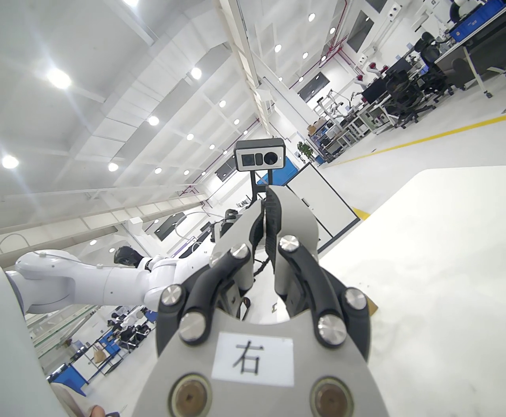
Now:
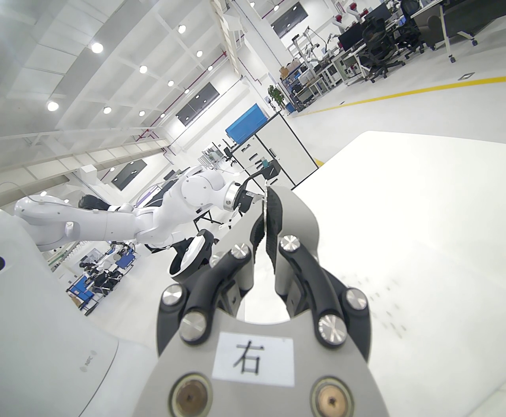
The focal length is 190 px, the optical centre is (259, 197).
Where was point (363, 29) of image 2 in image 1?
[386, 82]
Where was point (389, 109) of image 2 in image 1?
[430, 151]
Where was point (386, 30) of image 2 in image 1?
[409, 79]
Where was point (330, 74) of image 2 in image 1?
[356, 126]
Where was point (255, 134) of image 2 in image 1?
[286, 185]
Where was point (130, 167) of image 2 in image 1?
[172, 219]
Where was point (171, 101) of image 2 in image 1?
[212, 161]
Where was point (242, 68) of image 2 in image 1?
[273, 130]
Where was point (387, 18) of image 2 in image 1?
[408, 70]
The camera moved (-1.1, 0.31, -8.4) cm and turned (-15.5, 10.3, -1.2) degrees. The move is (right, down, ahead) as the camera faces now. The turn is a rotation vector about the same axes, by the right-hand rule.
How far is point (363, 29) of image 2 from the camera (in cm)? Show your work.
In image 1: (386, 82)
Lens distortion: too large to triangulate
Depth ≈ 362.6 cm
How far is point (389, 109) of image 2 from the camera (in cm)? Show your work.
In image 1: (430, 151)
Lens distortion: small
With the camera's turn undone = (430, 151) rotated by (15.5, -10.3, 1.2) degrees = (390, 105)
Disparity in y = 105 − 109 = -4 px, too small to triangulate
Depth ≈ 239.6 cm
